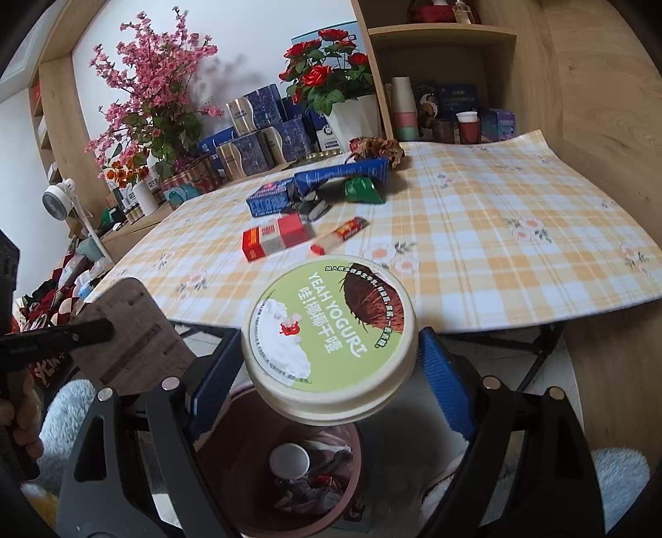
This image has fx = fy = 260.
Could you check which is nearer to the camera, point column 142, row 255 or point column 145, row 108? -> Point column 142, row 255
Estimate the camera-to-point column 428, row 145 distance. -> 58.8cm
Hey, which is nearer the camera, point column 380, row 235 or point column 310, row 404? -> Point column 310, row 404
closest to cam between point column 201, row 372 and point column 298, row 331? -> Point column 201, row 372
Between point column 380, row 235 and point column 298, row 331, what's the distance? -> 22.9cm
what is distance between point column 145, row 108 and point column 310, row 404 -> 135.6cm
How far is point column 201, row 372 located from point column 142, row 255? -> 63.1cm
